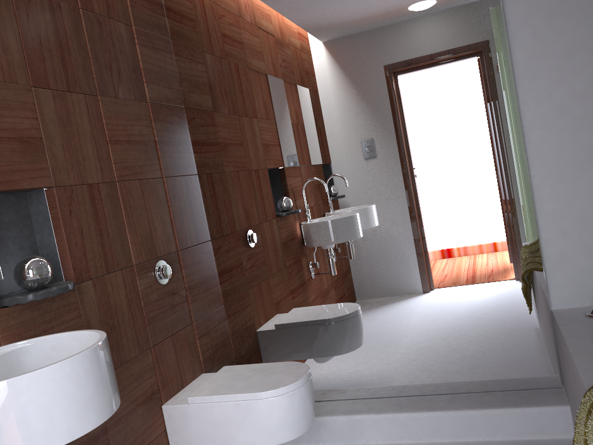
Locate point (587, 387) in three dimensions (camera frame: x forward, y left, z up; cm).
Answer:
(151, -79, -45)

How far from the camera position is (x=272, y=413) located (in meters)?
1.99

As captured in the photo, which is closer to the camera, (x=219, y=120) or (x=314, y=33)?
(x=314, y=33)

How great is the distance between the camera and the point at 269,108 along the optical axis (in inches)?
98.5

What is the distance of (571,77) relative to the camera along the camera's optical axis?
6.97 feet

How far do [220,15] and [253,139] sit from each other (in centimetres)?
57

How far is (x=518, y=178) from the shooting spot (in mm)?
2209

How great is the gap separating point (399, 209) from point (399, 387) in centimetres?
79

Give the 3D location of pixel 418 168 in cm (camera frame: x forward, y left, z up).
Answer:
(233, -51, 22)

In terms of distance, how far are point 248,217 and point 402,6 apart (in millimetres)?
1126

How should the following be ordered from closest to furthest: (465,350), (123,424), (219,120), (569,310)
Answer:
(123,424) < (569,310) < (465,350) < (219,120)

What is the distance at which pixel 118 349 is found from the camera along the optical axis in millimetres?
1952

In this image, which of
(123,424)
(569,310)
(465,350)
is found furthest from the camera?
(465,350)

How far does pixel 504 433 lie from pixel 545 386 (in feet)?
0.88

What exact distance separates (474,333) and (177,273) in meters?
1.27

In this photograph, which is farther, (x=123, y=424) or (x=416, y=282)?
(x=416, y=282)

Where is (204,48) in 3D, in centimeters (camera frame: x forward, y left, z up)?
(256, 42, 79)

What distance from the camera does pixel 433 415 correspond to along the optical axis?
2273 mm

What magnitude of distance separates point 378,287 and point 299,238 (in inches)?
16.2

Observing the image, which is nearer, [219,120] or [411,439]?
[411,439]

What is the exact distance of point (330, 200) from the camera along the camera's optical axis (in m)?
2.46

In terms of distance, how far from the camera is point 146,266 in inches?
85.4

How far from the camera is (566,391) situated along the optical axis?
218 cm
